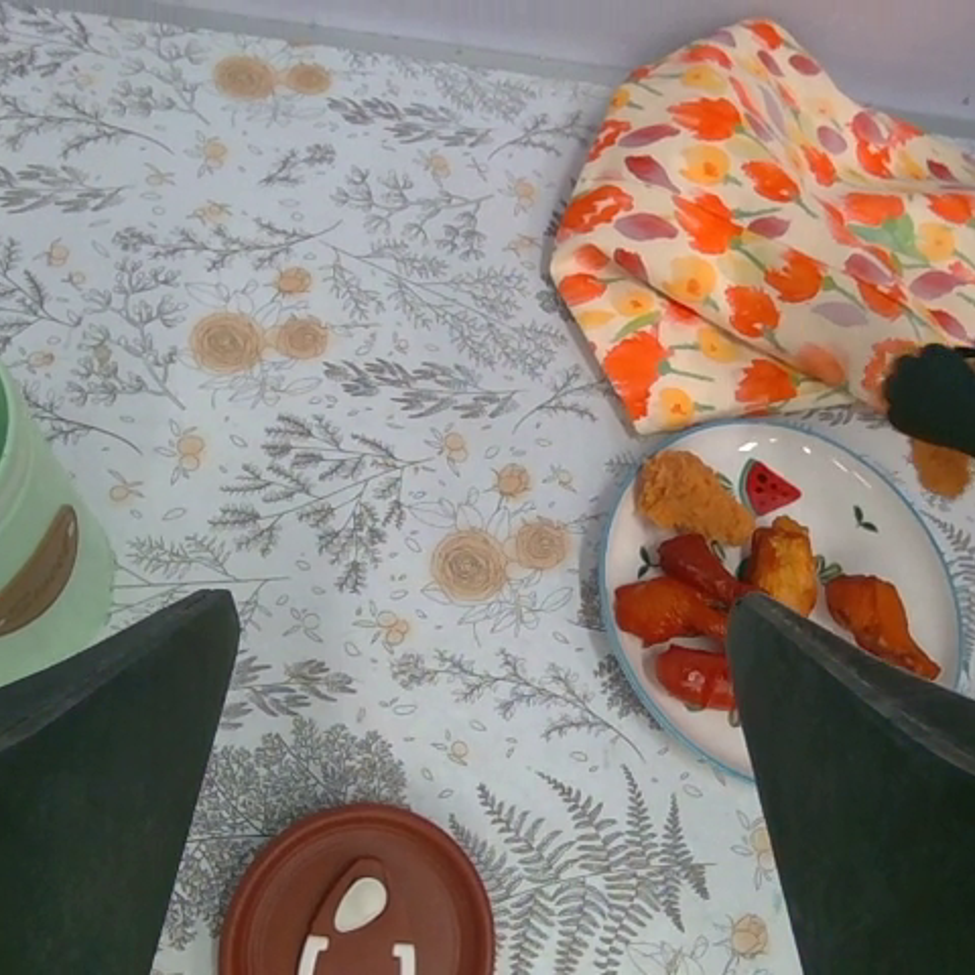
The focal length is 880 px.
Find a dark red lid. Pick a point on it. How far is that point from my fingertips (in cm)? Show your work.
Where the fingertips would meet: at (483, 607), depth ≈ 14.9 cm
Dark red lid: at (374, 843), depth ≈ 37.8 cm
Ahead = object depth − fingertip depth = 37.8 − 14.9 = 22.9 cm
Right of the fingertips ≈ -5.0 cm
Down from the fingertips ≈ 13.2 cm
Distance = √(ahead² + right² + down²) = √(22.9² + (-5.0)² + 13.2²) = 26.9 cm
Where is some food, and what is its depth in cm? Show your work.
Pixel: (685, 498)
Edges: (636, 481), (747, 507)
Apparent size = √((747 − 636)² + (507 − 481)²) = 114 px
Real size ≈ 6.2 cm
Depth = focal length × real size / apparent size = 880 × 6.2 / 114 = 47.9 cm
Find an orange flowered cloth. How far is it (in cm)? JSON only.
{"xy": [793, 242], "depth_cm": 51.4}
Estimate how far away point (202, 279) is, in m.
0.49
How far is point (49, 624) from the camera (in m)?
0.35
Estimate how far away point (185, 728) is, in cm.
12.6
